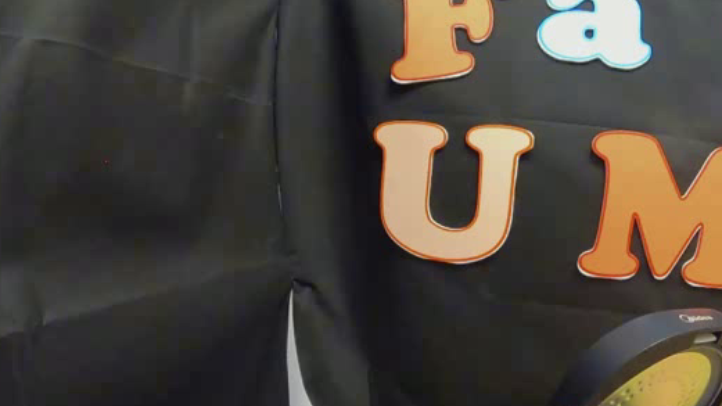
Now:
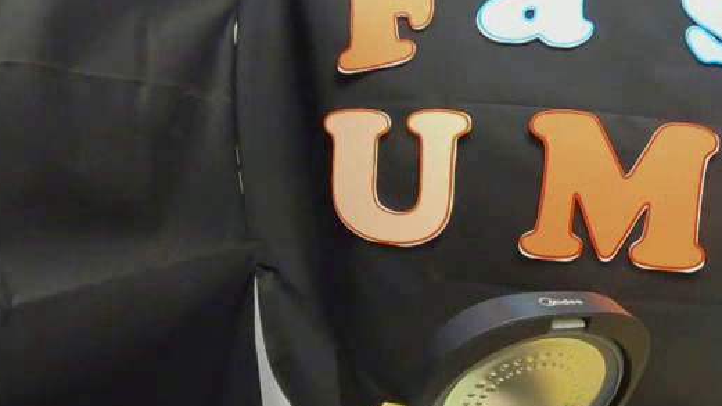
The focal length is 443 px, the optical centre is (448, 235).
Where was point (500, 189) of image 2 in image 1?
[560, 207]
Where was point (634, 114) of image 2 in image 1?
[688, 137]
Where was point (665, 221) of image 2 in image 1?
[716, 240]
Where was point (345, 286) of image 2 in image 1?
[386, 303]
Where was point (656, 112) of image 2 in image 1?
[708, 136]
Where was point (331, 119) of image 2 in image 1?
[383, 130]
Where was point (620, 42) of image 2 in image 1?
[675, 65]
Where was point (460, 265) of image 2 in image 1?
[516, 284]
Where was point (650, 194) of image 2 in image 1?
[703, 215]
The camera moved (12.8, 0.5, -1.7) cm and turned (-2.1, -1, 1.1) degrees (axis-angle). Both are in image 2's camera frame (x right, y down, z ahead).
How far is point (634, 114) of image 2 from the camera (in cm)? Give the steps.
In image 1: (688, 137)
Lens distortion: too large to triangulate
Depth ~ 76.3 cm
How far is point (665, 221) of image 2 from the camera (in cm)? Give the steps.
In image 1: (716, 240)
Lens distortion: too large to triangulate
Depth ~ 76.7 cm
